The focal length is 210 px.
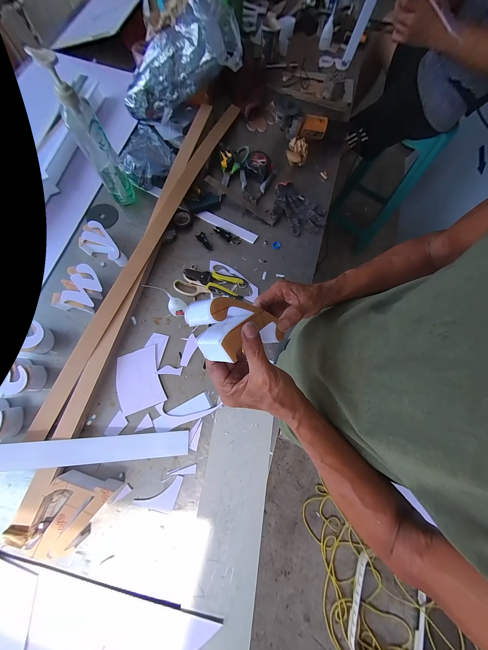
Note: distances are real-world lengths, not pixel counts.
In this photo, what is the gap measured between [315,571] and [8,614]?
1.23 metres

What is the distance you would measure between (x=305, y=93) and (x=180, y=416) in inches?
47.87

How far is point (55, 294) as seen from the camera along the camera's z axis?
50.5 cm

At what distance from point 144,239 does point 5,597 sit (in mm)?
772

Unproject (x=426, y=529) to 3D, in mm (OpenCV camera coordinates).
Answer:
(201, 226, 227)

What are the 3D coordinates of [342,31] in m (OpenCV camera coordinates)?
(0.436, -1.299, 0.909)

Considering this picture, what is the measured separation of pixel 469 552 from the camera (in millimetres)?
155

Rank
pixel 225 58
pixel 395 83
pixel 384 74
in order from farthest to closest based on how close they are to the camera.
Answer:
pixel 384 74 → pixel 395 83 → pixel 225 58

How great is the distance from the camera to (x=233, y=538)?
0.42m

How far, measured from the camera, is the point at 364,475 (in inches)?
10.57

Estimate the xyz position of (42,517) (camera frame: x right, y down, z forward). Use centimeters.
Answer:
(-41.3, 39.6, 42.2)

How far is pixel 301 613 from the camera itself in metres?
0.96

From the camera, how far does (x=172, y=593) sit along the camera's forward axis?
15.70 inches

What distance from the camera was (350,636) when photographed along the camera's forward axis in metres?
0.93

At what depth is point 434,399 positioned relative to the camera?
0.19 metres

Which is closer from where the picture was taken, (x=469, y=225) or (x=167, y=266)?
(x=469, y=225)

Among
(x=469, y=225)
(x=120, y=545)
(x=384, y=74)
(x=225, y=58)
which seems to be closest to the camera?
(x=469, y=225)

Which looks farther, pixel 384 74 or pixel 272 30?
pixel 384 74

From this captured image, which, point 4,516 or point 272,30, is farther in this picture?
point 272,30

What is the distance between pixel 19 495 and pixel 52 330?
1.173 feet

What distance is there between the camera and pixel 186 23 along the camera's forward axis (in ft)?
1.74

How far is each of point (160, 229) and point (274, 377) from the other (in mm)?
540

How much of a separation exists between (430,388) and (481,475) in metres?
0.07
